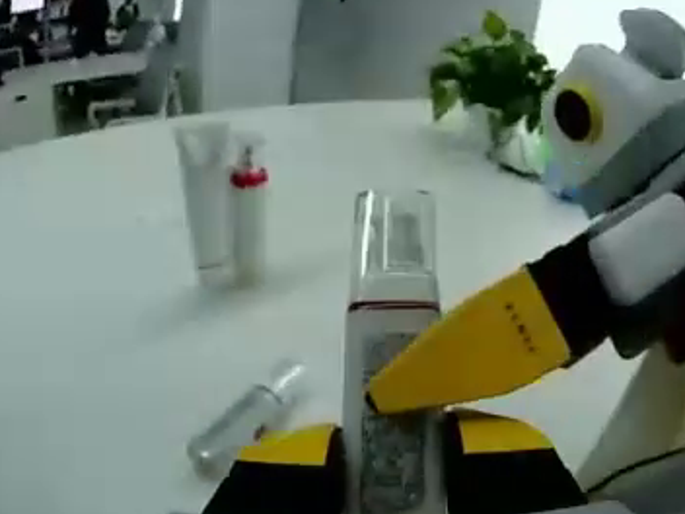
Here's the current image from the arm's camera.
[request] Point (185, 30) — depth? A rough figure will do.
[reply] 254 cm
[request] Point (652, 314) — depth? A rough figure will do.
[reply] 9 cm
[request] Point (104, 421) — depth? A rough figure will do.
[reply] 29 cm
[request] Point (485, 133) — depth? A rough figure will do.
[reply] 96 cm
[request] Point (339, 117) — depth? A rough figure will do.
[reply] 117 cm
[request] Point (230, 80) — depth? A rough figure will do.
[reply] 262 cm
